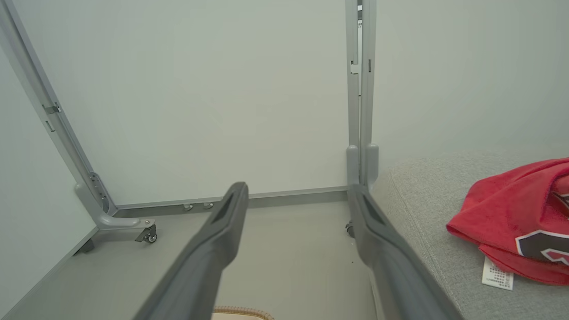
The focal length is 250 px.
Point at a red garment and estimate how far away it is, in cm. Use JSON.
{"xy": [536, 217], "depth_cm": 20.9}
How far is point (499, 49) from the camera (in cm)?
68.0
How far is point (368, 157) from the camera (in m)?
0.839
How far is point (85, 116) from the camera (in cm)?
82.8
